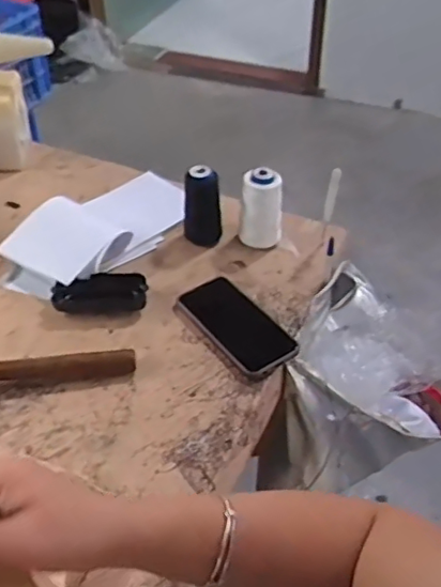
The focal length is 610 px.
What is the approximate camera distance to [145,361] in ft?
2.24

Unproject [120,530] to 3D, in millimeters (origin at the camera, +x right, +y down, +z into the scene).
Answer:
(-61, 144, 363)

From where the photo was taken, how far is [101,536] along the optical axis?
0.35 m

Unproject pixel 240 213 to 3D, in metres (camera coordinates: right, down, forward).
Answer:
(0.028, -0.110, 0.846)

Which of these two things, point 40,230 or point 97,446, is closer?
point 97,446

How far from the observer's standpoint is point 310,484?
0.77 m

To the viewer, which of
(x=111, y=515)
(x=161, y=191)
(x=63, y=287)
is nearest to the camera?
(x=111, y=515)

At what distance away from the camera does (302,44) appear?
2744mm

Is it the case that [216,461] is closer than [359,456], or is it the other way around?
[216,461]

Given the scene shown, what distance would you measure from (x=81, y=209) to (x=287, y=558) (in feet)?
1.85

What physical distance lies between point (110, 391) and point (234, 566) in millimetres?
288

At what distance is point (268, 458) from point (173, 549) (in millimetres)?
576

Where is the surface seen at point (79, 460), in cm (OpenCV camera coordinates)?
(-13.6, 16.2, 58.6)

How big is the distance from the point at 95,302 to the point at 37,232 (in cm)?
14.6

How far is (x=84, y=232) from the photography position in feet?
2.63

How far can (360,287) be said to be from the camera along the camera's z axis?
822 mm

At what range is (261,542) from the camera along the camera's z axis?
40.6 centimetres

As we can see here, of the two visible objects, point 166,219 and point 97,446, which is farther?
point 166,219

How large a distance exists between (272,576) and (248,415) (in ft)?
0.77

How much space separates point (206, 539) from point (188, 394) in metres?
0.27

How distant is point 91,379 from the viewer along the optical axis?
0.66m

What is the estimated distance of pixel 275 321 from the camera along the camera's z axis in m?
0.73

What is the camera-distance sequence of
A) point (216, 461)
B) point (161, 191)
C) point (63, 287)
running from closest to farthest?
point (216, 461)
point (63, 287)
point (161, 191)
